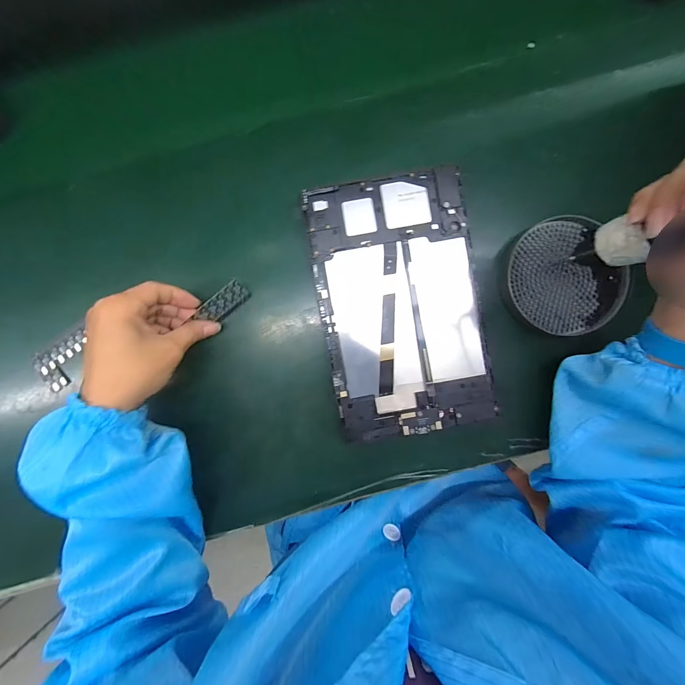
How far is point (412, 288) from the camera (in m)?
0.284
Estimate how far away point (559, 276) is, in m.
0.292
